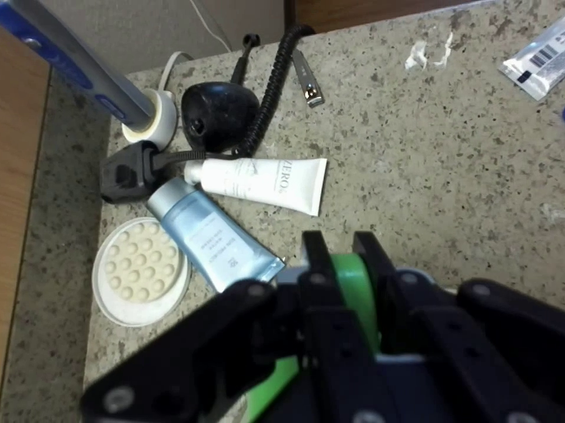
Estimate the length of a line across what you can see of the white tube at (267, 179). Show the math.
Real size: about 11.2 cm
Edges: (186, 166), (322, 188)
Size in the image = sqrt((322 - 186)^2 + (188 - 166)^2) = 138 px
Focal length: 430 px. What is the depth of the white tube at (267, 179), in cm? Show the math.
Depth = focal length * real size / size in the image = 430 * 11.2 / 138 = 34.9 cm
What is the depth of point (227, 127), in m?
0.354
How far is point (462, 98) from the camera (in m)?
0.323
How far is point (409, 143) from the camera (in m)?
0.327
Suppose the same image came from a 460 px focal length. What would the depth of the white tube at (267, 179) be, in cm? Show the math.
Depth = focal length * real size / size in the image = 460 * 11.2 / 138 = 37.3 cm
